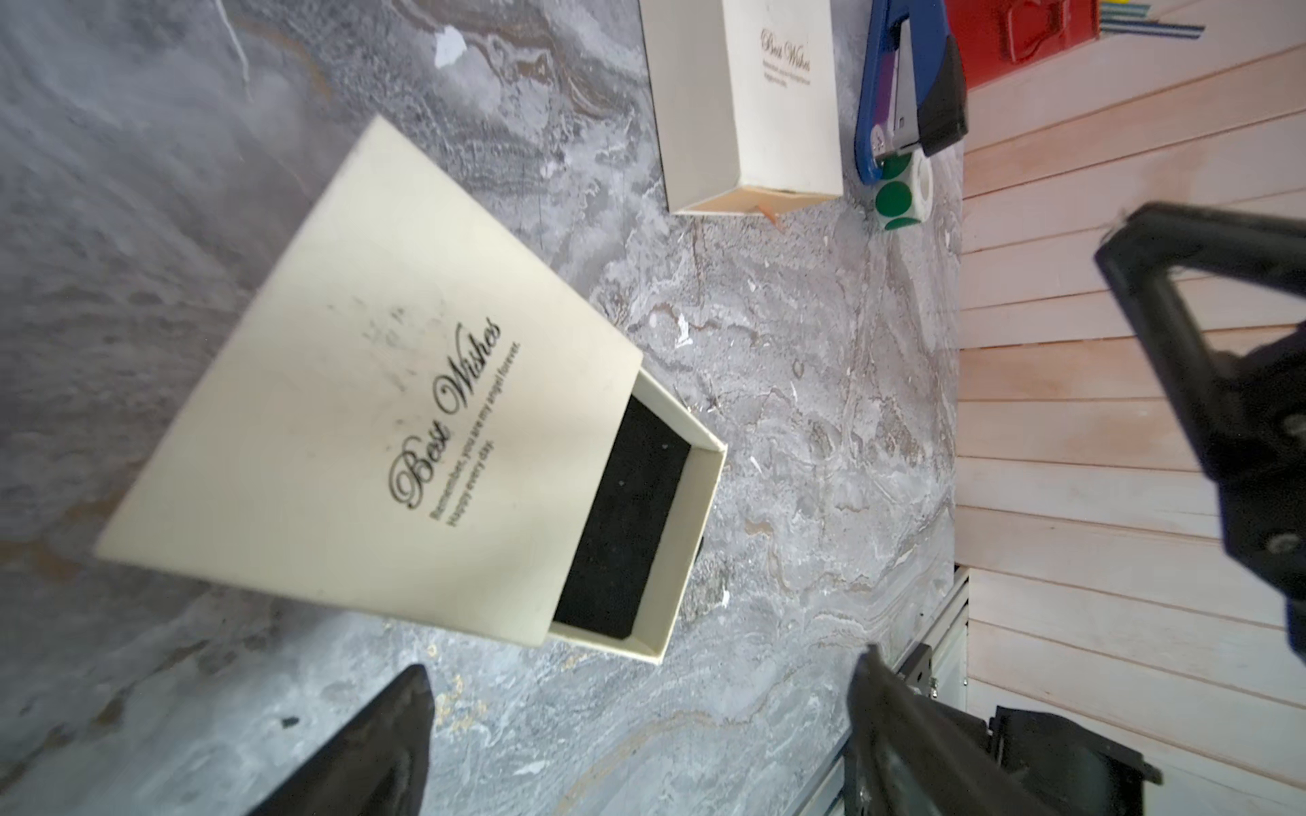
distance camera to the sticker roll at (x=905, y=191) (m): 0.326
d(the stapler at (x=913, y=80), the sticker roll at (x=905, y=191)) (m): 0.063
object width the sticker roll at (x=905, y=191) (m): 0.047
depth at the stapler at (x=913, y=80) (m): 0.303
